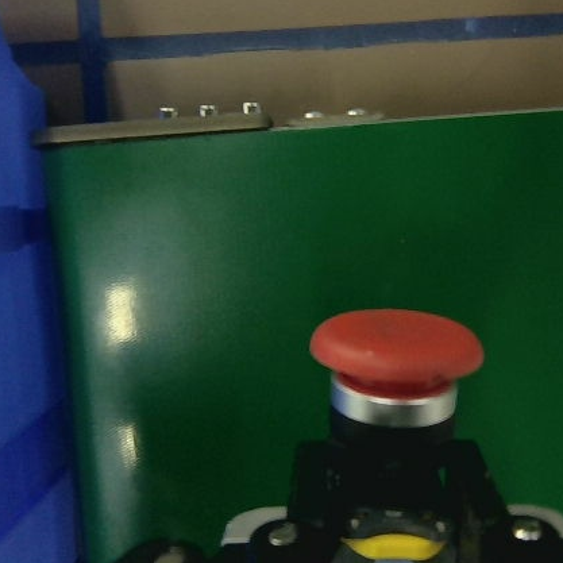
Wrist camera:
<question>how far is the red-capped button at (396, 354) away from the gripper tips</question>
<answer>Approx. 1.5 inches</answer>
